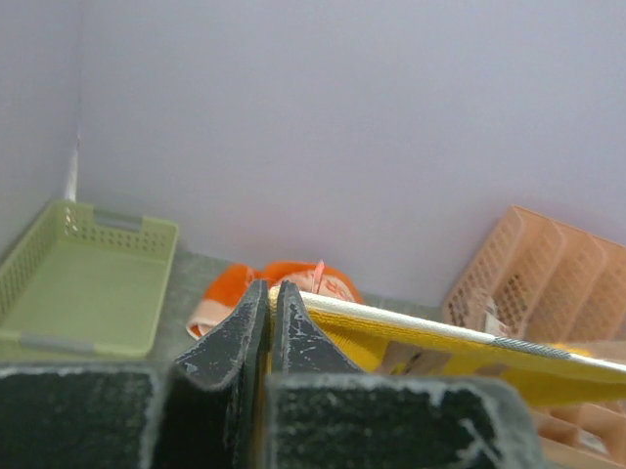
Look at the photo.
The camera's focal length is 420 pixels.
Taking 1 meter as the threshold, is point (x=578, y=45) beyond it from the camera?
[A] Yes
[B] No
B
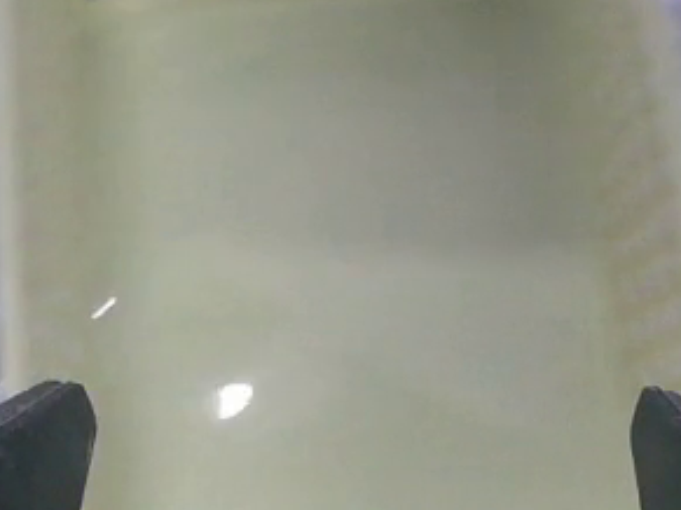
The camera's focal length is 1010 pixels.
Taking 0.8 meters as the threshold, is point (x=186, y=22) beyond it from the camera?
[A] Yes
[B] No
B
